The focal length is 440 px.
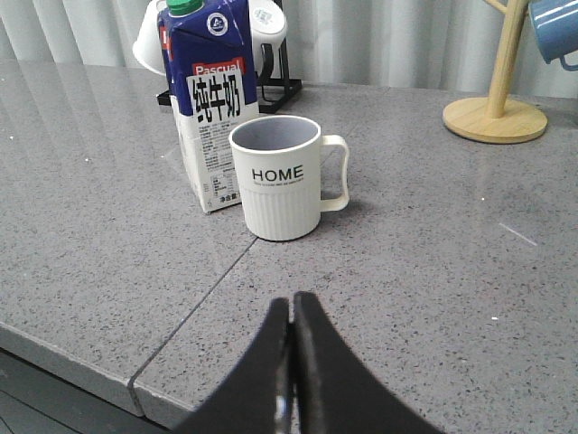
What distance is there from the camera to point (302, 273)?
38.1 centimetres

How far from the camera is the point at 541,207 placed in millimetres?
434

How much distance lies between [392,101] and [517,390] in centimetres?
50.3

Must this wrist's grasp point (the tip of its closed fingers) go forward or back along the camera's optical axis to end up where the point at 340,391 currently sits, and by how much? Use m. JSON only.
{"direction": "back", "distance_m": 0.045}

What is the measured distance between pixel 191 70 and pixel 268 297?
0.203 meters

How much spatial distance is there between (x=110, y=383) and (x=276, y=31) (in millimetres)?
491

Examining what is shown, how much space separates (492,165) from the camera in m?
0.508

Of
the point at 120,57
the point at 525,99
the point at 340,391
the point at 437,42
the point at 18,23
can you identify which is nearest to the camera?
the point at 340,391

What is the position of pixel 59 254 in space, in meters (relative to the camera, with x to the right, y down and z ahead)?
(-0.218, 0.046, 0.431)

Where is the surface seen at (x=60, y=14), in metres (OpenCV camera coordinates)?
(-0.510, -0.434, 1.013)

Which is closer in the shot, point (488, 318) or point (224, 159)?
point (488, 318)

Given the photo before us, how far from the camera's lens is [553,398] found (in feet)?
0.888

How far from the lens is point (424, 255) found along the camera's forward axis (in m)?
0.388

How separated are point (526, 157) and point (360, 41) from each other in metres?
0.378

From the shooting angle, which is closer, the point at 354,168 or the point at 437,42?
the point at 354,168

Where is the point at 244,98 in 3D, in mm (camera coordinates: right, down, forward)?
(-39, -102, 419)

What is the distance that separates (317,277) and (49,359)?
0.217 m

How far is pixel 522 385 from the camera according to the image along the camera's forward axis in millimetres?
280

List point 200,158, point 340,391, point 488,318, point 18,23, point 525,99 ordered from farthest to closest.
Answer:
point 18,23, point 525,99, point 200,158, point 488,318, point 340,391

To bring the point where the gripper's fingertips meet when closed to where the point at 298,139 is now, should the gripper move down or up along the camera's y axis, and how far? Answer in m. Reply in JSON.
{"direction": "up", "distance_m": 0.095}

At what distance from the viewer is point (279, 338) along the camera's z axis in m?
0.090

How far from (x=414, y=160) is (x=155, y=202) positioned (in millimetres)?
305

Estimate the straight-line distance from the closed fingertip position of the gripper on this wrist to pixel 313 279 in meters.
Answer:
0.260

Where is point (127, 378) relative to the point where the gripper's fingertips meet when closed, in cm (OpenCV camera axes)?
(-11.1, 8.5, 19.0)

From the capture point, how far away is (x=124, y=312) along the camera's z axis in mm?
360

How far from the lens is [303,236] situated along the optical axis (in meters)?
0.424

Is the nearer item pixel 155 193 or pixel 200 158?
pixel 200 158
